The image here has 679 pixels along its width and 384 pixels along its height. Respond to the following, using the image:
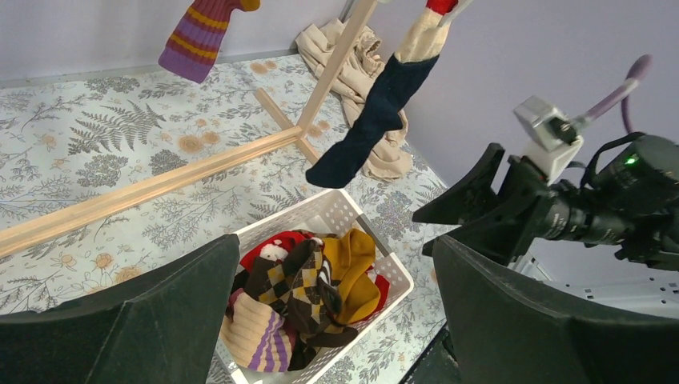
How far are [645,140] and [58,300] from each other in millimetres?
637

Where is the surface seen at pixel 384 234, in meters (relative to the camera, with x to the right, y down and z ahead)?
(0.087, 0.078, 0.688)

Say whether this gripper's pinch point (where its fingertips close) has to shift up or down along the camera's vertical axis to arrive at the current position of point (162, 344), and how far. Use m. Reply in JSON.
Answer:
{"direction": "down", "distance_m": 0.019}

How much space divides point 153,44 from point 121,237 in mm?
383

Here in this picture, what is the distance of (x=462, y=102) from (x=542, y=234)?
0.579 meters

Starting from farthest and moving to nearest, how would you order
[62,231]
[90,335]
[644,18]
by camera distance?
1. [644,18]
2. [62,231]
3. [90,335]

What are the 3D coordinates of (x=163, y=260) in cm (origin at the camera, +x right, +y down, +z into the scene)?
(-24.7, 9.0, 47.6)

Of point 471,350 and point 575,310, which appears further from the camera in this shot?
point 471,350

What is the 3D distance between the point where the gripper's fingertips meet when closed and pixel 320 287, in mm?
331

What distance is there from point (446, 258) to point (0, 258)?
0.512 meters

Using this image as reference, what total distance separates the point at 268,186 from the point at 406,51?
1.338 feet

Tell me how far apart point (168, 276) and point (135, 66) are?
698 mm

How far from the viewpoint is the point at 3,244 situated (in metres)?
0.386

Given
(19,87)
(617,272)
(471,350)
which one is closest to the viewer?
(471,350)

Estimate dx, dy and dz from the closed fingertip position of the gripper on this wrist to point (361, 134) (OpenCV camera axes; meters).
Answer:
(0.022, -0.078, 0.187)

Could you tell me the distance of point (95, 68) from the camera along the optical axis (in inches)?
23.47

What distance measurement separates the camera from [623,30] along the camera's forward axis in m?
0.608

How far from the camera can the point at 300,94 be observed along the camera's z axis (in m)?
0.811

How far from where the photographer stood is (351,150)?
0.351 metres

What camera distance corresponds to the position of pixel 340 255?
55.8 cm

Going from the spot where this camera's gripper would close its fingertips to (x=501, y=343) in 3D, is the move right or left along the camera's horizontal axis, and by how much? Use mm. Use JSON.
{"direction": "right", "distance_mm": 43}

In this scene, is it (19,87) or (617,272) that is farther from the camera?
(617,272)

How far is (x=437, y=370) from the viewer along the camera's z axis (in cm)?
57.2

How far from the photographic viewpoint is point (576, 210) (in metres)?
0.332

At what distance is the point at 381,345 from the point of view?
1.813ft

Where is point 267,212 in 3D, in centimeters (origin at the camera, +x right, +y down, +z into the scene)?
(-12.8, 2.9, 59.4)

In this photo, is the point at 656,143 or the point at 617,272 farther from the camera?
the point at 617,272
